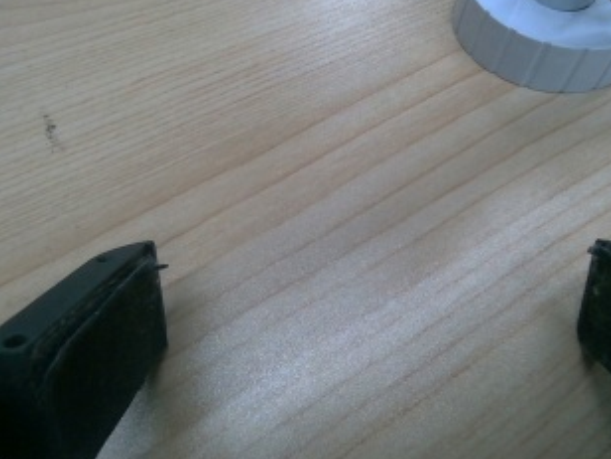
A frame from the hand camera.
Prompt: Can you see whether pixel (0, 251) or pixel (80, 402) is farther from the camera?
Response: pixel (0, 251)

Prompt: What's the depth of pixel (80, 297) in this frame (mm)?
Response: 66

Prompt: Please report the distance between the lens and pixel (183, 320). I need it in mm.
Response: 98

